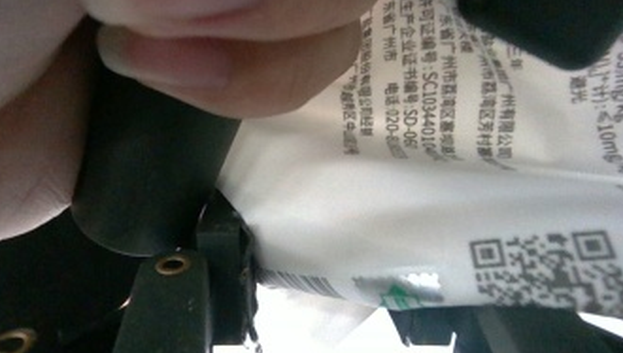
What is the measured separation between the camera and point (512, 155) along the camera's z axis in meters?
0.08

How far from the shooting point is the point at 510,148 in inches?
2.97

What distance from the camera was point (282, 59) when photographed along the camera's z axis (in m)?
0.07

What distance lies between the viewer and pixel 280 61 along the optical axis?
73 mm

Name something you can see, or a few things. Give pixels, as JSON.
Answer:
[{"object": "white printed sachet", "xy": [484, 182]}]
